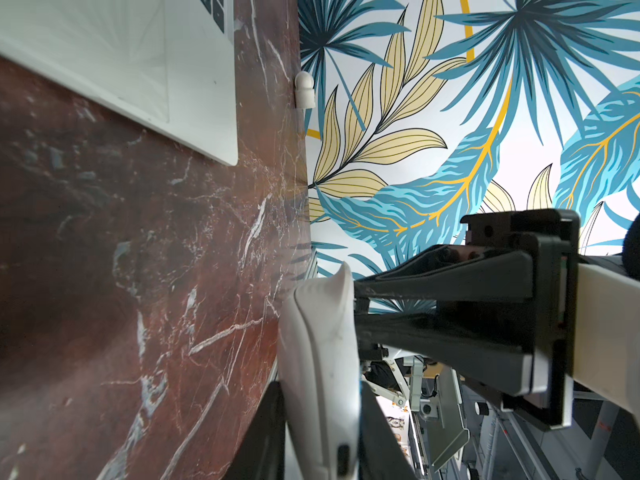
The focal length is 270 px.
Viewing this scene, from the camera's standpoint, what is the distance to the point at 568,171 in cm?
63.8

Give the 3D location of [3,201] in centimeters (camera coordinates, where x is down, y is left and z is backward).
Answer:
(-1.1, 9.9, -8.3)

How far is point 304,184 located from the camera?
1.993ft

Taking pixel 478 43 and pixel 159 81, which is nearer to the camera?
pixel 159 81

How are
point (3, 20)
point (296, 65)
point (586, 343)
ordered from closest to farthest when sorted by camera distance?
point (3, 20)
point (586, 343)
point (296, 65)

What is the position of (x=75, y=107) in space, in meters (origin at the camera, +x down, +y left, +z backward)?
(-0.049, 0.097, -0.105)

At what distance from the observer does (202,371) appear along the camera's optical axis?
193mm

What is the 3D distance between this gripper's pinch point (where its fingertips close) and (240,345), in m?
0.184

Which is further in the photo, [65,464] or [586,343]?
[586,343]

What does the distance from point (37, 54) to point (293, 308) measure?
4.44 inches

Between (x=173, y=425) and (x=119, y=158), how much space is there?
5.73 inches

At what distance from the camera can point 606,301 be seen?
11.5 cm

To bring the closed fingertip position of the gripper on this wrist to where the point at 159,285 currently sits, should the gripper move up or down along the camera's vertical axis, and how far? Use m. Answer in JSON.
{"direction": "up", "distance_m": 0.026}

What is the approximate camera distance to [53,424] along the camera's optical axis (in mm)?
96

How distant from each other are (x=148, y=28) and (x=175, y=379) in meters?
0.181

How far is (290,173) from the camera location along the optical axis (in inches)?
18.69

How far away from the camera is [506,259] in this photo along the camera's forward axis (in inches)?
4.91

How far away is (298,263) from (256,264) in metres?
0.237

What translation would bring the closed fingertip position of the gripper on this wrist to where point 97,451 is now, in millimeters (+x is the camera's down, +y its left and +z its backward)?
(34, 94, -18)

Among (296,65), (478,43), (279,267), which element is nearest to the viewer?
(279,267)

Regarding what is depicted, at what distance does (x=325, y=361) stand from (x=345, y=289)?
0.107 feet

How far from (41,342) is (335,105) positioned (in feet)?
2.196

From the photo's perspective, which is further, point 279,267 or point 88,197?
point 279,267

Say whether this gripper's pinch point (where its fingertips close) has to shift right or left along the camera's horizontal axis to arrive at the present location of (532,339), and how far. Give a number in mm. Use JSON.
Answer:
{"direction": "right", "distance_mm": 99}

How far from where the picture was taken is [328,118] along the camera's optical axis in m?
0.664

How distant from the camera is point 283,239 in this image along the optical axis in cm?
42.3

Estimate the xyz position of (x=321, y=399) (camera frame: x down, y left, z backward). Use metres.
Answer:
(0.037, 0.000, -0.067)
